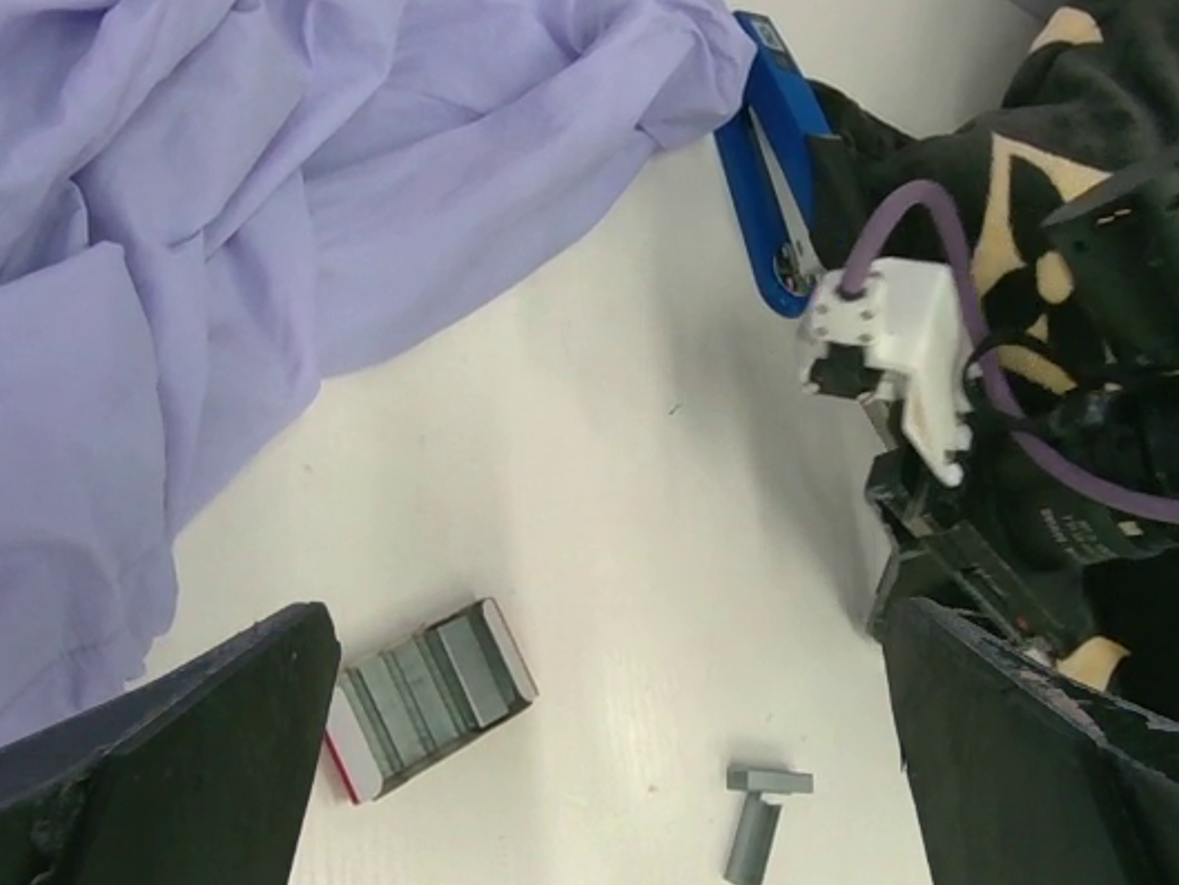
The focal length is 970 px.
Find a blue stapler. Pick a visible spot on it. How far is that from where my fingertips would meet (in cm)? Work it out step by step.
Where the fingertips would meet: at (608, 621), depth ≈ 14.9 cm
Blue stapler: at (781, 119), depth ≈ 45.7 cm
Ahead = object depth − fingertip depth = 45.7 − 14.9 = 30.8 cm
Right of the fingertips ≈ 7.8 cm
Down from the fingertips ≈ -20.0 cm
Distance = √(ahead² + right² + down²) = √(30.8² + 7.8² + (-20.0)²) = 37.5 cm
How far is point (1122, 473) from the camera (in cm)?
30.9
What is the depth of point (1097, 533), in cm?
32.3
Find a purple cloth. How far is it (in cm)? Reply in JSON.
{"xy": [76, 197], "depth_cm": 22.6}
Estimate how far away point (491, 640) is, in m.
0.324
